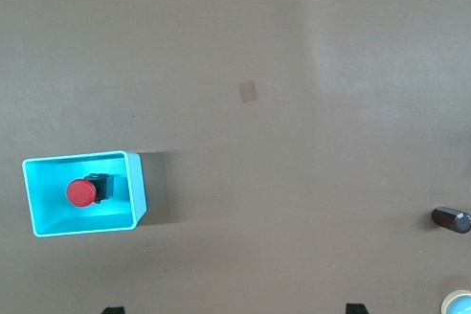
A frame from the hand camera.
Looking at the picture, what's the actual width of the red button at (80,189)? Tell me briefly.
=> About 4.0 cm.
